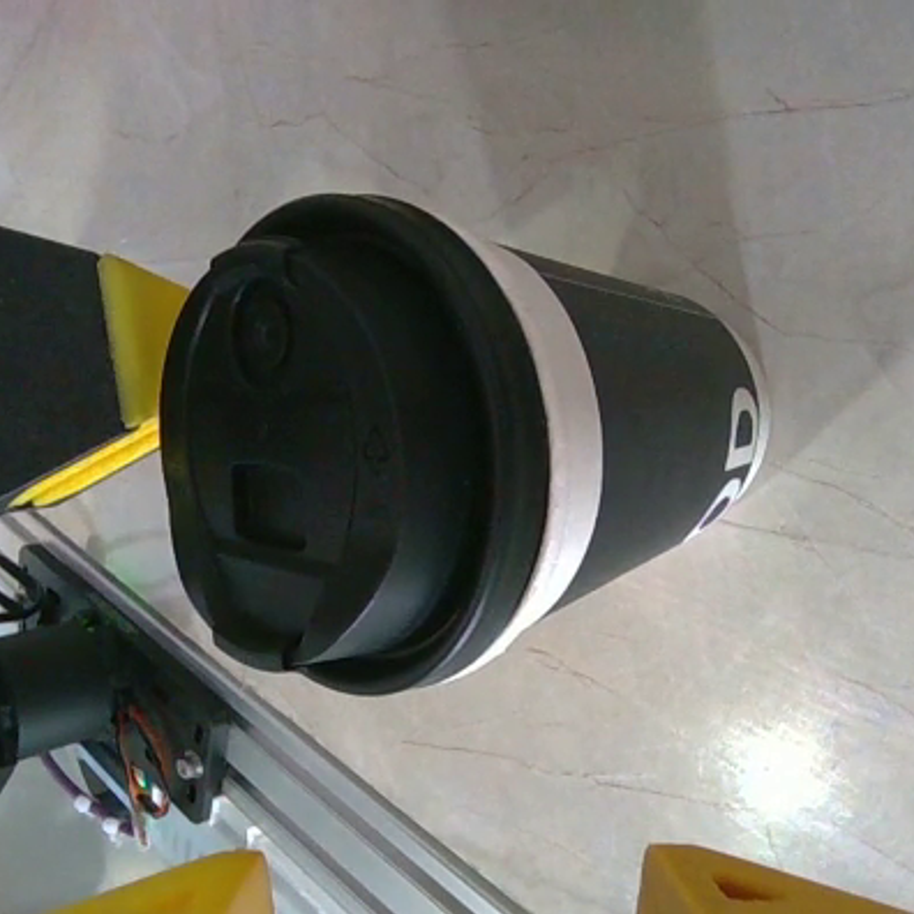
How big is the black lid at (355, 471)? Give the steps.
True size ≈ 8.2 cm
Opposite edges: (355, 199), (355, 691)
Size in the image = 691 - 199 = 492 px
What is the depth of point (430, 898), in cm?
34.6
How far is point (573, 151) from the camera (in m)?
0.250
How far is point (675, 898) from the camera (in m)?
0.078
